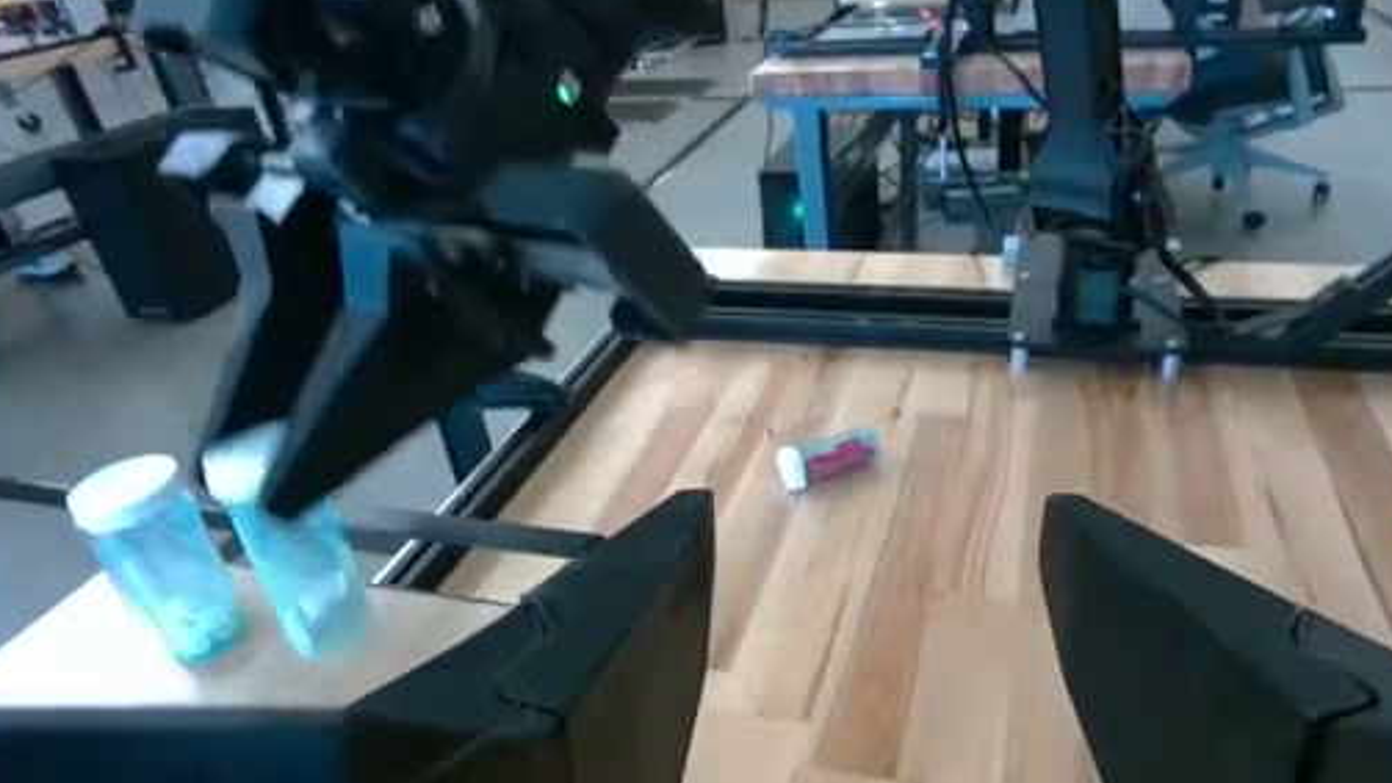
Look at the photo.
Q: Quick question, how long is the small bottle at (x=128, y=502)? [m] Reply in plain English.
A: At full length, the small bottle at (x=128, y=502) measures close to 0.066 m.
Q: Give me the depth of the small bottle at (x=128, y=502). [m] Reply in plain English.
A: The depth of the small bottle at (x=128, y=502) is 0.249 m.
